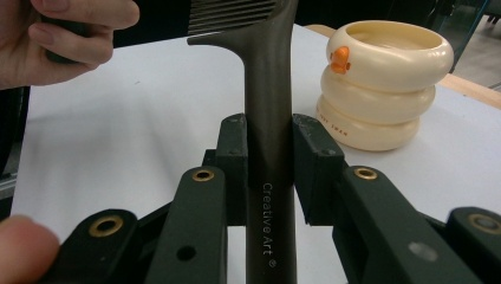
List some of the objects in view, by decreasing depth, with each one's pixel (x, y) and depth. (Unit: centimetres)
1. cream ceramic cup: [360, 135]; 23.9 cm
2. cream ceramic cup: [365, 104]; 22.0 cm
3. cream ceramic cup: [381, 56]; 19.4 cm

